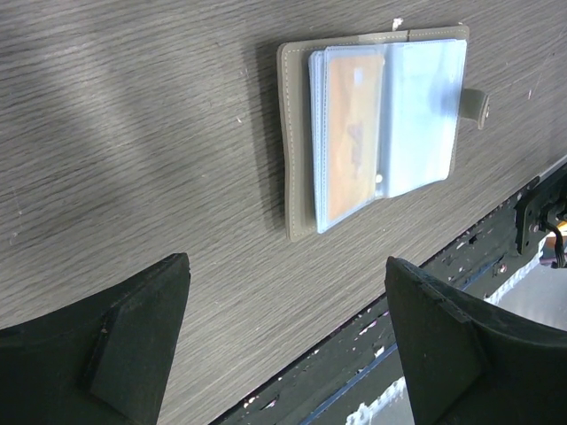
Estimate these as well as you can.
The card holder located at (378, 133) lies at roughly 9.1 inches from the camera.
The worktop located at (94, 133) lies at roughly 6.2 inches from the camera.
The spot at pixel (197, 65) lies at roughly 6.8 inches from the camera.
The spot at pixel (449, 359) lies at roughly 3.5 inches from the camera.
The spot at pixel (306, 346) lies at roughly 10.9 inches from the camera.
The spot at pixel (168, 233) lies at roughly 7.5 inches from the camera.
